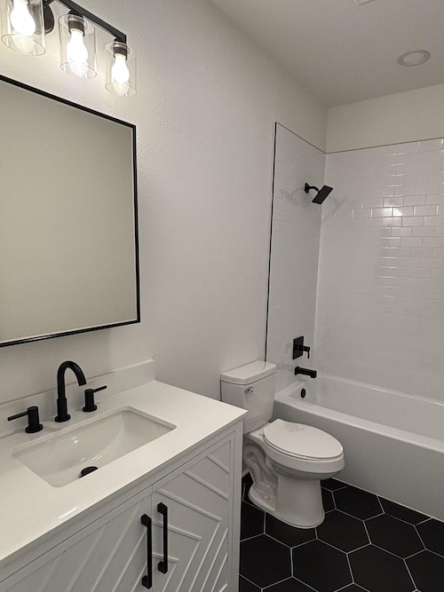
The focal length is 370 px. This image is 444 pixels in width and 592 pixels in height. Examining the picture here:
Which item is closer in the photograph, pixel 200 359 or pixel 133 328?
pixel 133 328

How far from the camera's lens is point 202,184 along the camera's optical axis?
6.28ft

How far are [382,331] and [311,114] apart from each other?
1.74 meters

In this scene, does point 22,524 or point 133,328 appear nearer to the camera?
point 22,524

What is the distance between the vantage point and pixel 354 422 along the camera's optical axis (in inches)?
90.7

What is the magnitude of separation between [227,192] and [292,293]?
1054mm

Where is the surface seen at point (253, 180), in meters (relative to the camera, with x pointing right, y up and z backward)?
(0.20, 0.70, -2.27)

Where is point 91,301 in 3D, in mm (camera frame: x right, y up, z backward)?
(-490, -22, -1436)

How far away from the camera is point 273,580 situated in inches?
65.1

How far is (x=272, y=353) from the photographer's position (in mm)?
2627

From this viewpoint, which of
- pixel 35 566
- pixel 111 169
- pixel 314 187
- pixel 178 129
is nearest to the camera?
pixel 35 566

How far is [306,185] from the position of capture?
2.80 m

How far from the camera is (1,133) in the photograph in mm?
1168

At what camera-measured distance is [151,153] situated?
64.6 inches

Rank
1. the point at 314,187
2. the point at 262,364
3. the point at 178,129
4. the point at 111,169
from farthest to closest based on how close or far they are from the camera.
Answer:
1. the point at 314,187
2. the point at 262,364
3. the point at 178,129
4. the point at 111,169

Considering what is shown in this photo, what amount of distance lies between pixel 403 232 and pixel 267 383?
1547 millimetres

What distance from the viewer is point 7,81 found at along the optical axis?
116 centimetres

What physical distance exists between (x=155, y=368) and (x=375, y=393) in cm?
192

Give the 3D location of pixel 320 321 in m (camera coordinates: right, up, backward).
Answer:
(0.86, -0.23, -3.19)

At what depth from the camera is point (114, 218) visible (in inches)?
58.7

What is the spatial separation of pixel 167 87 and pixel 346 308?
6.95 ft

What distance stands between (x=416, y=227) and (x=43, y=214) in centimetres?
246
